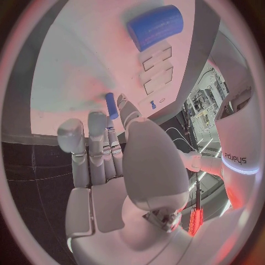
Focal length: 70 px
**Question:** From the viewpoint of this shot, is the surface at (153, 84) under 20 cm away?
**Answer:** Yes

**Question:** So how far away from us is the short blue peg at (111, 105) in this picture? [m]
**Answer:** 0.125 m

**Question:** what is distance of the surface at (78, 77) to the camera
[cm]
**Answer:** 8.6 cm

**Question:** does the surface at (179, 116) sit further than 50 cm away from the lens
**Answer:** Yes

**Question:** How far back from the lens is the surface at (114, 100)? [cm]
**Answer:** 13.3 cm

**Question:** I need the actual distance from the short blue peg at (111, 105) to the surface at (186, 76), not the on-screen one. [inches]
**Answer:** 9.7 in

